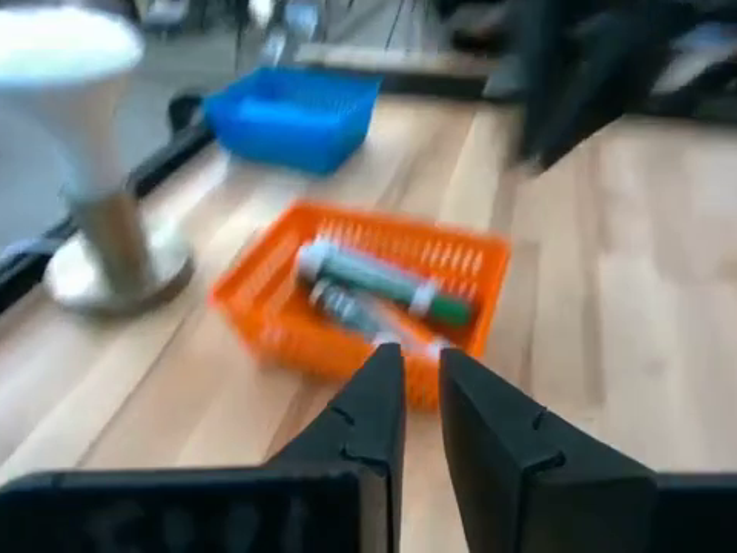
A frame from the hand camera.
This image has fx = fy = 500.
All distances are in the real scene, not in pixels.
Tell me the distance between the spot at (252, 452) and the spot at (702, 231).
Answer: 39.1 cm
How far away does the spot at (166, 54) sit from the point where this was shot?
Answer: 342.6 cm
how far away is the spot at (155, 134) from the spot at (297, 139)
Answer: 228.3 cm
